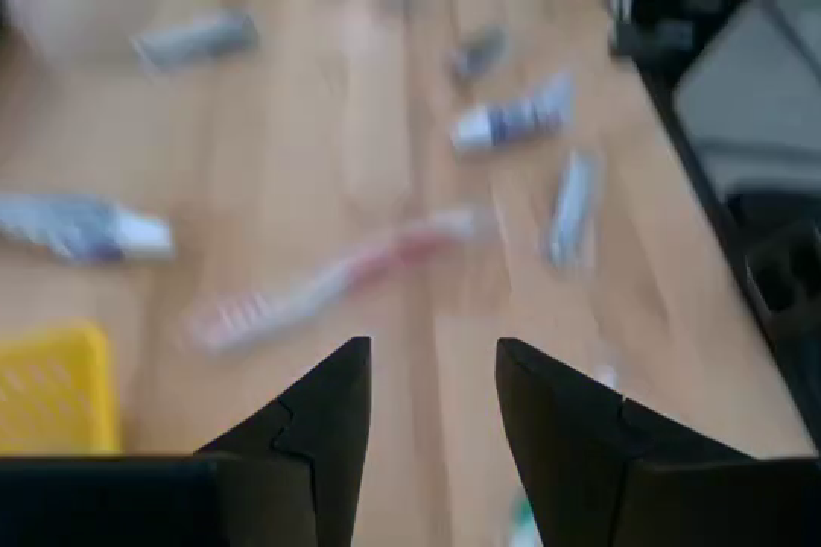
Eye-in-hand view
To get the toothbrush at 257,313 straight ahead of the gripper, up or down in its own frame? down
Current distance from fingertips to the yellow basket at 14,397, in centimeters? about 16.0cm
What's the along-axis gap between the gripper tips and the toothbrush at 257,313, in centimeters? about 12.1cm
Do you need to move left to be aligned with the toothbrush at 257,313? yep
